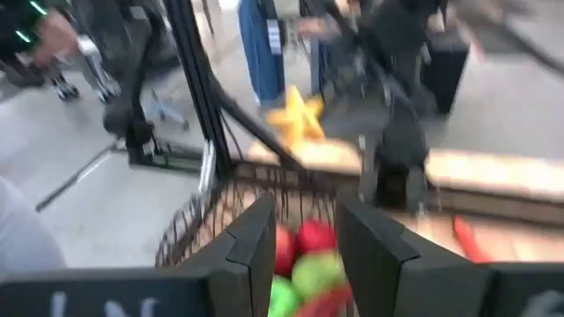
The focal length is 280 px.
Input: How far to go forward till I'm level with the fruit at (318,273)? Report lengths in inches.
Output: 7.9
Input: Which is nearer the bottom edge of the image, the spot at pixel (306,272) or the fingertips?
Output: the spot at pixel (306,272)
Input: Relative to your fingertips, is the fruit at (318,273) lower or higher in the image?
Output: lower
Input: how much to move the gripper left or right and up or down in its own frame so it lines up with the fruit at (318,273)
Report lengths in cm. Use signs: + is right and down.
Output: +3.7, +22.0
